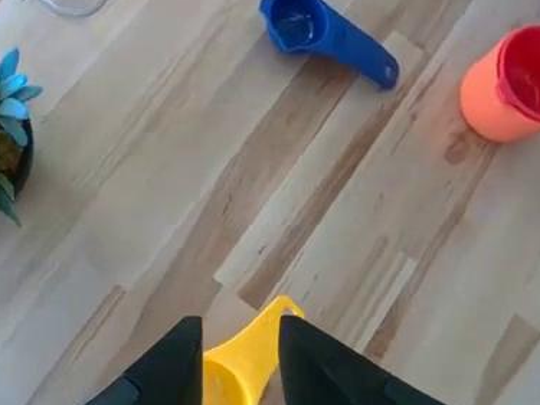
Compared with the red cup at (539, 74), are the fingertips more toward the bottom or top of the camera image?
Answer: Bottom.
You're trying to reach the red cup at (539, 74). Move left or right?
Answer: Right.
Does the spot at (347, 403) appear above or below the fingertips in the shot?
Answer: Below.
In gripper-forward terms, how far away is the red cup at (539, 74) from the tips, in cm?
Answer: About 32.9 centimeters.
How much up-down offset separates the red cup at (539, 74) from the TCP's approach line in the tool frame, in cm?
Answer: 6.9 centimeters up.
